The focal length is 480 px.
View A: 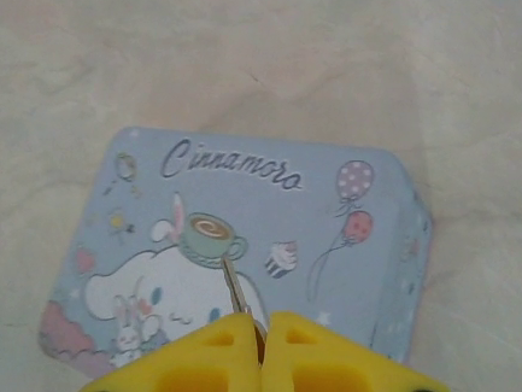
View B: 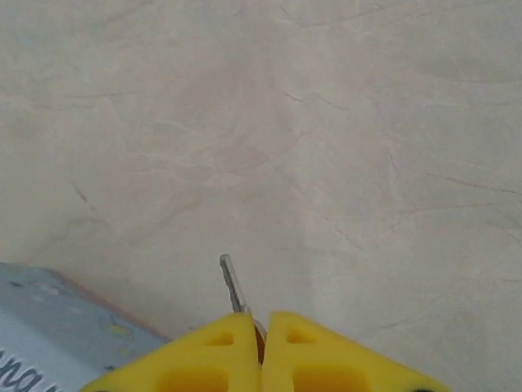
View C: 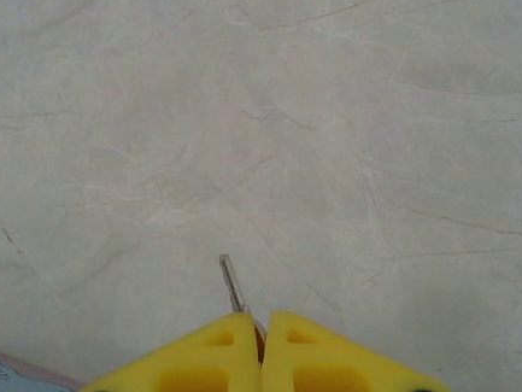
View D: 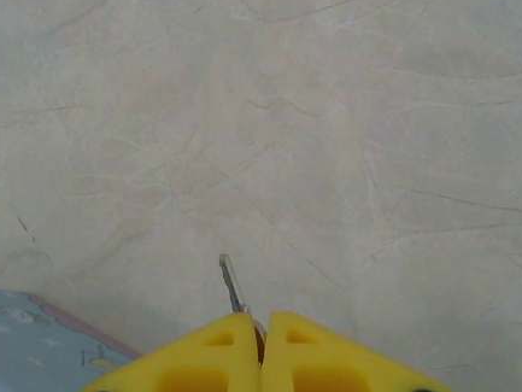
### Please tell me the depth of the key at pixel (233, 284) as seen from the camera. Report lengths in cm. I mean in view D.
17.3

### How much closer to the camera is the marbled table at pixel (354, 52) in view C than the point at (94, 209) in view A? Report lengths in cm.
8.8

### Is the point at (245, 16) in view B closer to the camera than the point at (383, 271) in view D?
No.

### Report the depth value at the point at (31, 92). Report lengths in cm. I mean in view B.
28.1

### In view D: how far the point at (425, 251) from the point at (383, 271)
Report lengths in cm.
1.5

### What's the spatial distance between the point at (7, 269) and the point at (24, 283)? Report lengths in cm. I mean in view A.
3.0

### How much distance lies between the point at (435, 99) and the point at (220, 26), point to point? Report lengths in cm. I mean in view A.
18.8

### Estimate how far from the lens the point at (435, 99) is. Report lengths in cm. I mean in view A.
26.7

